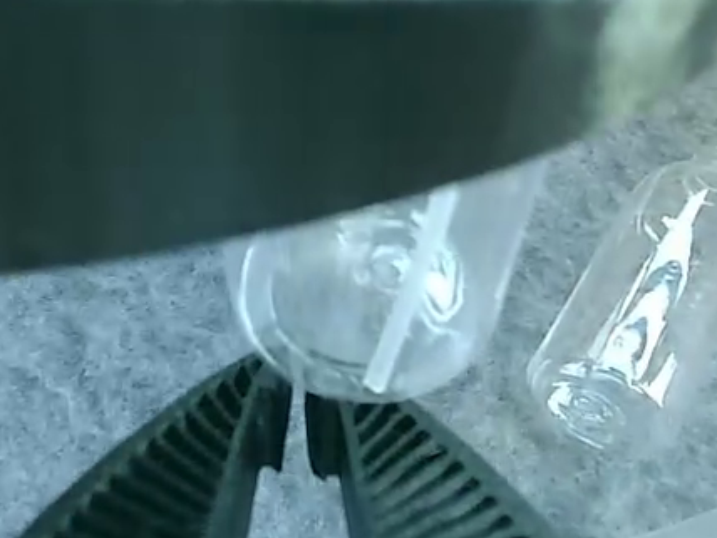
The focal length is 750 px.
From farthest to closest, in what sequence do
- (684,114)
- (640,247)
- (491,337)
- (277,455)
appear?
(684,114) → (640,247) → (491,337) → (277,455)

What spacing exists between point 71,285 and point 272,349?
126 millimetres

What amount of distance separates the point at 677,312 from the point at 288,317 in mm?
179

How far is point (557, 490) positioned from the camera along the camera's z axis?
21.7 cm

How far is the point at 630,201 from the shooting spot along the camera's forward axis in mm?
271

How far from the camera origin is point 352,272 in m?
0.115

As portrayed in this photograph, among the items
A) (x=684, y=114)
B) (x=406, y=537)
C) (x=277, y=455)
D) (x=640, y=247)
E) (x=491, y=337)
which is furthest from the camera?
(x=684, y=114)

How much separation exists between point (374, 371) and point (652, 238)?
0.184m

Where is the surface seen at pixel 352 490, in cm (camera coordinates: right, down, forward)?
(-0.1, 2.8, 9.9)

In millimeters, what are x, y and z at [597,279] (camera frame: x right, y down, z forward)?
(79, 3, 253)

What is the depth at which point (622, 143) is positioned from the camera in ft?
0.928

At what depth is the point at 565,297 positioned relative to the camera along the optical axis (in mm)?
247

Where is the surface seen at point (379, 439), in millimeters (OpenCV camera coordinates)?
(3, 23, 105)

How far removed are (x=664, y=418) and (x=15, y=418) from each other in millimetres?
185

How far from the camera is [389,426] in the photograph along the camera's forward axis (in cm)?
10.8

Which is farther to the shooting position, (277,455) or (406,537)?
(277,455)

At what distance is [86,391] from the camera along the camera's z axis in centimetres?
20.7

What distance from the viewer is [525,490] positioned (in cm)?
21.6

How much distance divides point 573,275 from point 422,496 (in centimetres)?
17.1

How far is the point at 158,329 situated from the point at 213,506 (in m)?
0.131

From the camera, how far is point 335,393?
11.3 centimetres

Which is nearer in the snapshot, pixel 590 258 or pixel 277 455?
pixel 277 455
